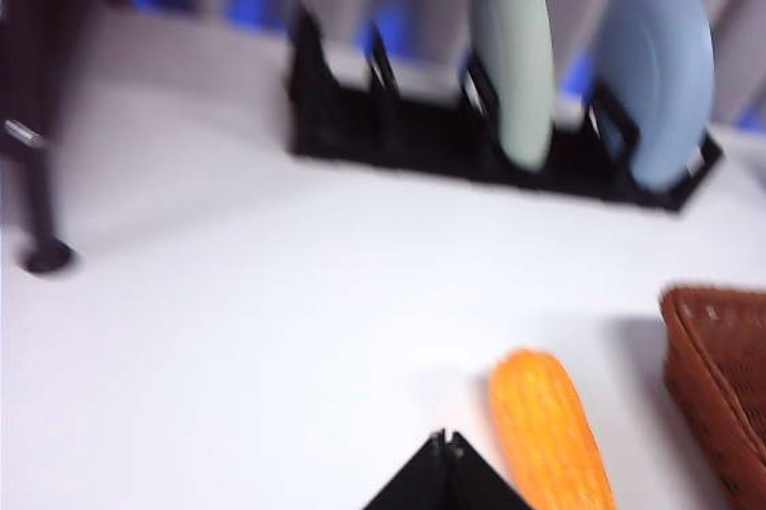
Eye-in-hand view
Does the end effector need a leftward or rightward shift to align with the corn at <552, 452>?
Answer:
That's right.
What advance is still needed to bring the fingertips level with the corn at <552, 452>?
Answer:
17.0 centimeters.
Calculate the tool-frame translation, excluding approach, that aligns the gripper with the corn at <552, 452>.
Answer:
Shift 5.6 centimeters to the right and 10.5 centimeters down.
